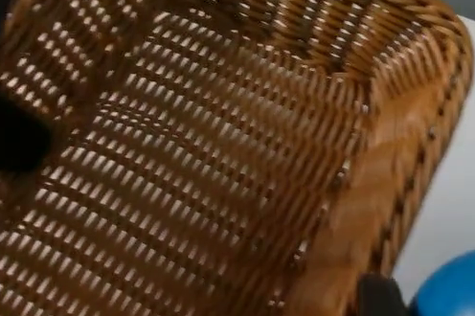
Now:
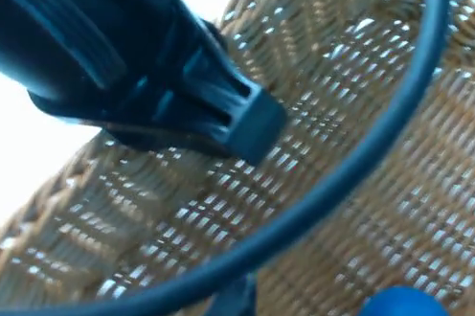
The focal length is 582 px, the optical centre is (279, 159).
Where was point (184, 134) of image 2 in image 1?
moved
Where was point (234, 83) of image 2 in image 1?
moved
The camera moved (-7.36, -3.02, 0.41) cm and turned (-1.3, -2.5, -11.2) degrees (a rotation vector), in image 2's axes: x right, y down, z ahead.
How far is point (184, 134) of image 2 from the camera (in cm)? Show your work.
Same point in image 1: it moved, so can't triangulate
Estimated depth ≈ 19.3 cm
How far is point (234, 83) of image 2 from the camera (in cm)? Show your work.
Same point in image 1: it moved, so can't triangulate
Estimated depth ≈ 18.5 cm
